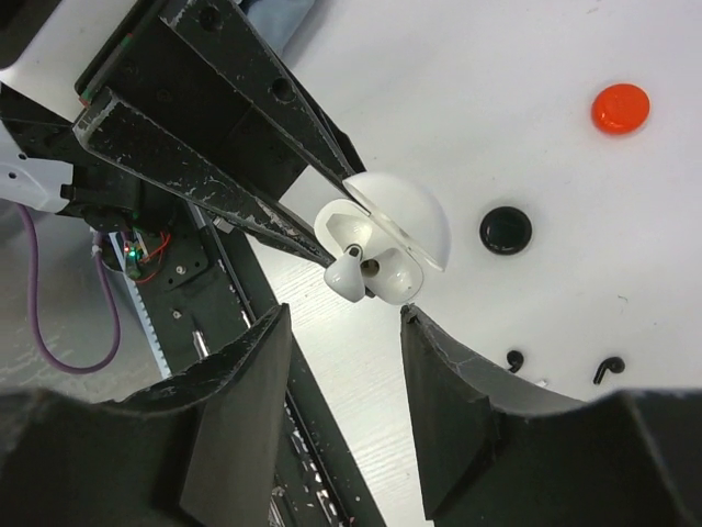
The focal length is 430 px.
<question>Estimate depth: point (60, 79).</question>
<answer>~14.6 cm</answer>
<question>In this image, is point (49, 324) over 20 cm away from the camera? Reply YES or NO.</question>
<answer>YES</answer>
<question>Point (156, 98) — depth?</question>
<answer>~15.5 cm</answer>
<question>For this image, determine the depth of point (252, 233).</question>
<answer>~20.2 cm</answer>
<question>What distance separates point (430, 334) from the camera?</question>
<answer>~11.1 cm</answer>
